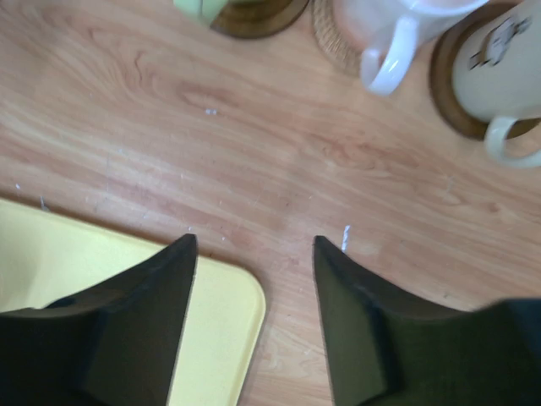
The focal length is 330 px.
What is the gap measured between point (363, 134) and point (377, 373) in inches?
9.36

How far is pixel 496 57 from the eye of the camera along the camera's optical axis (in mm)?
218

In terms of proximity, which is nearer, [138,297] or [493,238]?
[138,297]

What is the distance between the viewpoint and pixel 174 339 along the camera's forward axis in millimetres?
114

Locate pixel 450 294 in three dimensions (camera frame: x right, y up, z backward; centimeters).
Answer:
(16.5, -8.5, -29.4)

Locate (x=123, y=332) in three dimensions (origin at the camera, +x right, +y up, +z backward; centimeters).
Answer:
(-3.3, -3.0, -7.4)

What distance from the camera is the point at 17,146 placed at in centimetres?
26.4

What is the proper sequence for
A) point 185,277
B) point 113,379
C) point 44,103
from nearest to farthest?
point 113,379, point 185,277, point 44,103

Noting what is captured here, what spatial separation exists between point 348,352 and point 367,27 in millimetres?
206

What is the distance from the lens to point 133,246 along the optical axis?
27.3 centimetres

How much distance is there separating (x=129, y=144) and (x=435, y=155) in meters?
0.258

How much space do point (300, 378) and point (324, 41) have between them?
29.0cm

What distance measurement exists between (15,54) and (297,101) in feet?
0.744

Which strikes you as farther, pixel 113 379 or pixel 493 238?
pixel 493 238

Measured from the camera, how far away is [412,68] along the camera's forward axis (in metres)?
0.272

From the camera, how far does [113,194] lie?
0.271 metres

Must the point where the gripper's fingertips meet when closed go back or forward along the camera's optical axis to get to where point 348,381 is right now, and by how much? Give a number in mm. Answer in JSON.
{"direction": "back", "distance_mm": 63}

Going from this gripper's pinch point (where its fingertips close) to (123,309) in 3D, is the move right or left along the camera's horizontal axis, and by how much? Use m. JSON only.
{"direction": "left", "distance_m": 0.026}

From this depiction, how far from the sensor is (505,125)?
9.79 inches

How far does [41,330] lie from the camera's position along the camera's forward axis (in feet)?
0.154

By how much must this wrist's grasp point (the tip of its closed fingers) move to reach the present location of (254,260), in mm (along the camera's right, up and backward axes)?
(-6, -32, -133)

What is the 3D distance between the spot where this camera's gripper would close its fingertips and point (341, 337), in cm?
6.5

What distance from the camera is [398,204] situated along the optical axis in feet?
0.930

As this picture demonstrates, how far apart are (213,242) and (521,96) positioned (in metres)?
0.246

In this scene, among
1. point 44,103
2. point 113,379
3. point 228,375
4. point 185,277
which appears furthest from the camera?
point 228,375

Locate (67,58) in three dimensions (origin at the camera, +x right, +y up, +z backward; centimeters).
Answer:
(-16.0, 11.3, -25.9)

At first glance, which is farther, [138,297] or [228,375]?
[228,375]
